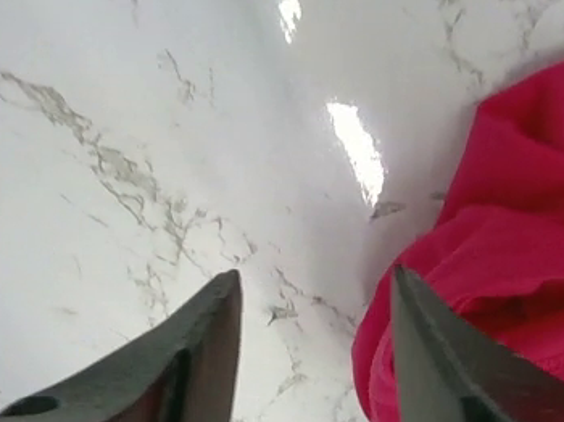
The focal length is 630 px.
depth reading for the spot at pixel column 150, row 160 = 23.4cm
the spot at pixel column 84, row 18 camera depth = 21.2cm
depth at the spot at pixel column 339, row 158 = 22.2cm
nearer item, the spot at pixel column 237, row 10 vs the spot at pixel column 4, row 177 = the spot at pixel column 237, row 10
